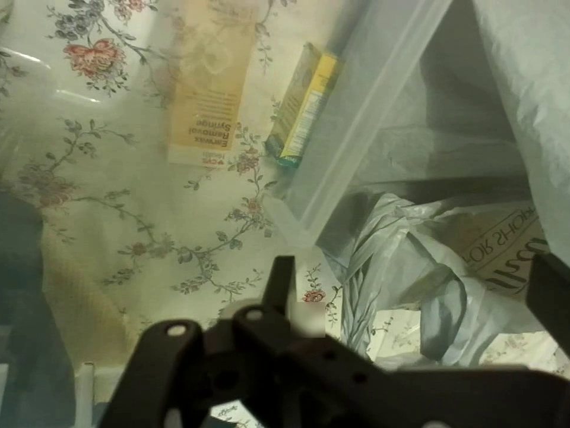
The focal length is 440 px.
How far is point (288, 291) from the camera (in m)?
0.133
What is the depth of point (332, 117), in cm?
35.3
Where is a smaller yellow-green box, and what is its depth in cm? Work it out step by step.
Location: (316, 72)
Opposite edges: (279, 163), (325, 51)
Apparent span = √((325 - 279)² + (163 - 51)²) = 121 px
True span ≈ 10.4 cm
Depth = focal length · true span / apparent span = 440 · 10.4 / 121 = 37.8 cm
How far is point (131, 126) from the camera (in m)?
0.361
